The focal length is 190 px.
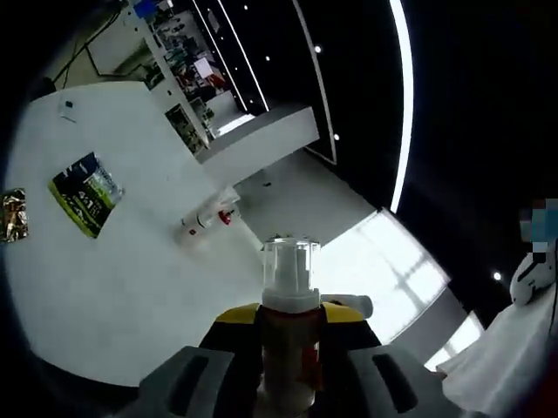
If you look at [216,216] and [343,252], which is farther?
[343,252]

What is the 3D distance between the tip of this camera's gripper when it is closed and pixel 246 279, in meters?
0.64

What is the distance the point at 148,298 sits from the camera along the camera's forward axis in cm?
20.0

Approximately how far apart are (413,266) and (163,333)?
283.4 centimetres

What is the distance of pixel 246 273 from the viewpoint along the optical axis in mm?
765

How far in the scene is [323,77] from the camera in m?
2.09

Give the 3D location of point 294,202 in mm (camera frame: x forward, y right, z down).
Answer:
(3209, 121, -317)

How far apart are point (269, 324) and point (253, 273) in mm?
824

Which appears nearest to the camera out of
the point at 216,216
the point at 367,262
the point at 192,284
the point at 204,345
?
the point at 204,345

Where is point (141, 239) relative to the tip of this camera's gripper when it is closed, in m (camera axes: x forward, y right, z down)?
(0.131, -0.260, -0.016)

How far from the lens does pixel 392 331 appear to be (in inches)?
69.66

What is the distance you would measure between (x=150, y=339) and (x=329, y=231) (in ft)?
9.06

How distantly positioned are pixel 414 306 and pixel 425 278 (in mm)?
450

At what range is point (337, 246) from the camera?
268.0 centimetres

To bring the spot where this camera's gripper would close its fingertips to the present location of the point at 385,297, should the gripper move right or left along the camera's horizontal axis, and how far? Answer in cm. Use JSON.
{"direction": "right", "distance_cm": 131.5}

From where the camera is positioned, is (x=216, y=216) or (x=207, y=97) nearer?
(x=216, y=216)

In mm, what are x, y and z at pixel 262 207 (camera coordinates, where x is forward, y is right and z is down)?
(3286, -438, -232)

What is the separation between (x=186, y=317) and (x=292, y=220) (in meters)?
2.78

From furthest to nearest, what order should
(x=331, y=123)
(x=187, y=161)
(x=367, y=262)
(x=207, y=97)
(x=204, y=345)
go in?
(x=207, y=97), (x=331, y=123), (x=367, y=262), (x=187, y=161), (x=204, y=345)

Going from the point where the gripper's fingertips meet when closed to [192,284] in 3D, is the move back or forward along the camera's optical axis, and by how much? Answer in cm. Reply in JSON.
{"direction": "forward", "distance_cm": 21.9}

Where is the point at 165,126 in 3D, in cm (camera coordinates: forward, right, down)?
(68.6, -61.3, -47.2)

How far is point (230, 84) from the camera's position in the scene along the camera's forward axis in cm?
473.3

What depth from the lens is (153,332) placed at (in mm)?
167

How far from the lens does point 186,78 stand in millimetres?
2982

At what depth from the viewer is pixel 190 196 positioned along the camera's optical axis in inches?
24.97

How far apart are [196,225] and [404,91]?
179.9 centimetres

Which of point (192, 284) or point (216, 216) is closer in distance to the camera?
point (192, 284)
